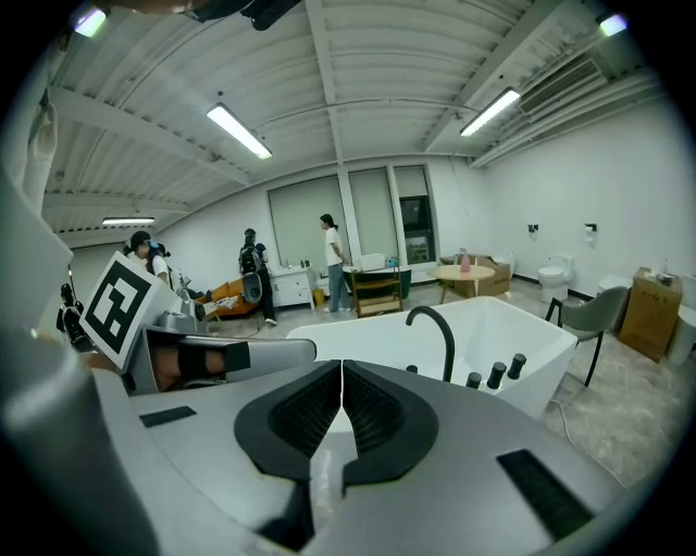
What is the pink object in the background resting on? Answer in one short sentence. The pink object is on a round wooden table.
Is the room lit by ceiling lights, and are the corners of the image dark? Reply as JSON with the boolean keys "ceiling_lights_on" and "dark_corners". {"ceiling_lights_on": true, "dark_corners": true}
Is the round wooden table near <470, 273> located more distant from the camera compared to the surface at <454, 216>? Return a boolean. False
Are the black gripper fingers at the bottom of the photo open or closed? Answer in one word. Closed
